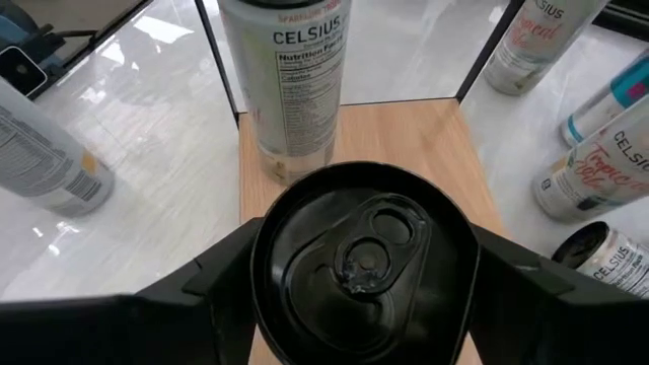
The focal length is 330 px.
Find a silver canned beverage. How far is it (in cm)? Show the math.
Position in the image: (595, 180)
Endpoints: (586, 139), (631, 201)
Span in the image = √((631 - 586)² + (201 - 139)²) = 77 px
True span ≈ 5.5 cm
Depth = focal length · true span / span in the image = 330 · 5.5 / 77 = 23.6 cm
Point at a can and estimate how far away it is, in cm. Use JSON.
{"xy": [287, 33], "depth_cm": 12.2}
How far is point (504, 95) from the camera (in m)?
0.357
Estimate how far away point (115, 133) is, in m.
0.323
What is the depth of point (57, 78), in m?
0.349
